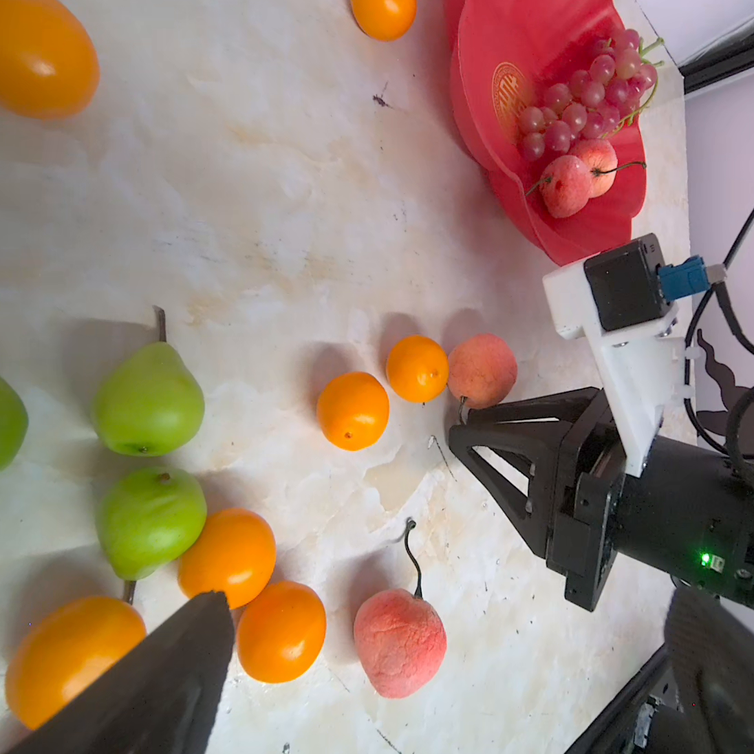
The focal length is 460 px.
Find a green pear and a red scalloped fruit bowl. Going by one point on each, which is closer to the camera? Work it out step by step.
Green pear: at (151, 511), depth ≈ 14.2 cm
Red scalloped fruit bowl: at (528, 12), depth ≈ 35.4 cm
Comparison: 14.2 < 35.4
Answer: green pear
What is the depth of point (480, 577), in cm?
29.6
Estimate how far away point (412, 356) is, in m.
0.23
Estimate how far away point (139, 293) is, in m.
0.17
